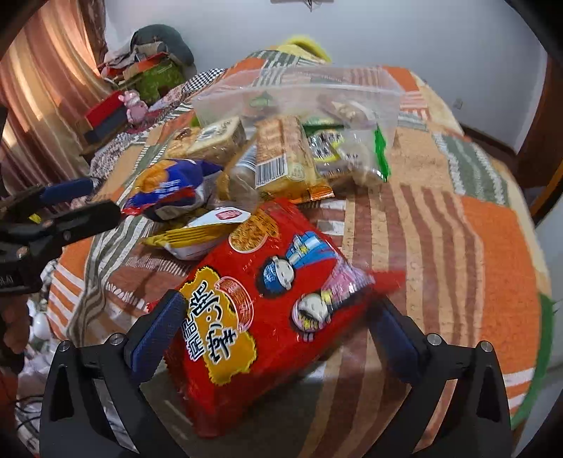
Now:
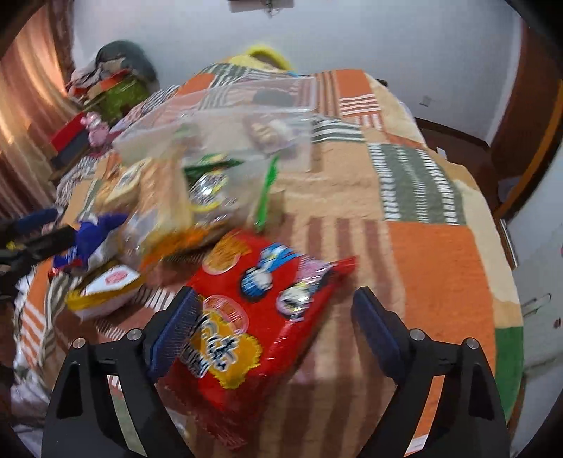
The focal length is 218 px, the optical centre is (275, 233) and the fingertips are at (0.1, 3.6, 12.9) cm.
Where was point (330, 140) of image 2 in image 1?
[400, 126]
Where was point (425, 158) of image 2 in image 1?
[476, 150]
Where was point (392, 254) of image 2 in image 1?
[466, 219]
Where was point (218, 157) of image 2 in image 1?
[328, 120]
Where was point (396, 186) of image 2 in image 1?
[459, 169]
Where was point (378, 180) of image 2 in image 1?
[447, 162]
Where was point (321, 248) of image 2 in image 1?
[416, 208]
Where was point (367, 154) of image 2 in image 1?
[433, 141]
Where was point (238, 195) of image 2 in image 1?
[357, 152]
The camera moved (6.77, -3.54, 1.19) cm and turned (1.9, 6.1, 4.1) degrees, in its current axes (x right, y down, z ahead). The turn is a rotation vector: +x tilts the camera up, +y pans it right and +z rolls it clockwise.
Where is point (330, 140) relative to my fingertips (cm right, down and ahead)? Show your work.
Match in image 1: (400, 126)
Lens distortion: too large to triangulate
Depth: about 24.7 cm
Right of the camera: about 6.8 cm
Down from the camera: about -11.6 cm
From the fingertips = (right, down, depth) - fingertips = (6.8, -11.6, 24.7) - (0.1, 3.6, 12.9) = (6.7, -15.2, 11.8) cm
Between the fingers? no
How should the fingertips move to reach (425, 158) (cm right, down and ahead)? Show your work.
Match in image 1: (476, 150)
Lens distortion: too large to triangulate
Depth: about 20.7 cm
Right of the camera: about 18.2 cm
Down from the camera: about -9.2 cm
From the fingertips = (right, down, depth) - fingertips = (18.2, -9.2, 20.7) - (0.1, 3.6, 12.9) = (18.1, -12.8, 7.8) cm
Between the fingers? no
